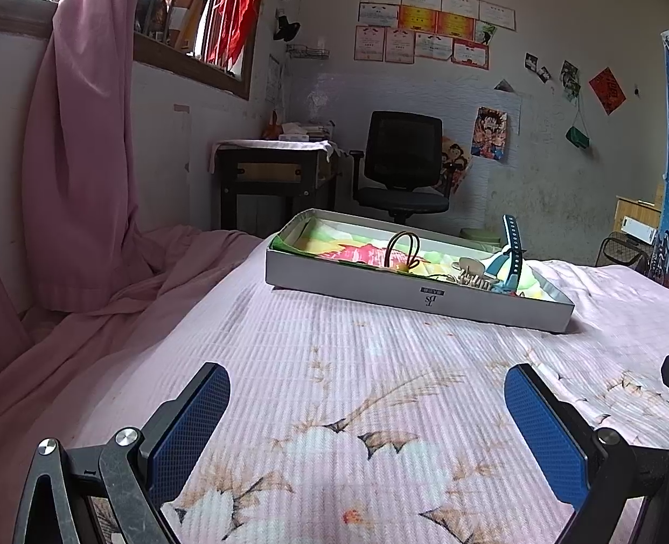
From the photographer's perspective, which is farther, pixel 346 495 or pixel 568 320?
pixel 568 320

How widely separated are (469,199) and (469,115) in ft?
1.987

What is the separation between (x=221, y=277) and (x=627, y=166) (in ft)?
10.162

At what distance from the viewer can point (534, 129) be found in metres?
1.946

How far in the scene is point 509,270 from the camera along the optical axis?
0.355 m

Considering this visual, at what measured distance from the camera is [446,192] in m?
2.003

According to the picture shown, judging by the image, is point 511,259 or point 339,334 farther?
point 511,259

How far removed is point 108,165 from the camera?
44.9 cm

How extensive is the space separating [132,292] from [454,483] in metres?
0.613

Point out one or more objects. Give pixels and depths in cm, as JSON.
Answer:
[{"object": "bed", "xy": [362, 370], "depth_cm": 20.8}, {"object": "pink curtain", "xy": [119, 274], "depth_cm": 54.5}]

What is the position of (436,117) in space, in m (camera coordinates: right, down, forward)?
(0.670, -1.054, 2.012)

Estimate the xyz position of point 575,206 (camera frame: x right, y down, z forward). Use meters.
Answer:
(1.888, -0.530, 2.084)

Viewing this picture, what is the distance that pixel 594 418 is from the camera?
16.5 cm

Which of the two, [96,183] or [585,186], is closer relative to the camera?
[96,183]

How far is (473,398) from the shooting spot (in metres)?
0.186

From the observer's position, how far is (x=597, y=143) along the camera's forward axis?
6.165ft

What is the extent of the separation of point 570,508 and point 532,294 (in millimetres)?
355

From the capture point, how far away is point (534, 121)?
1922 mm
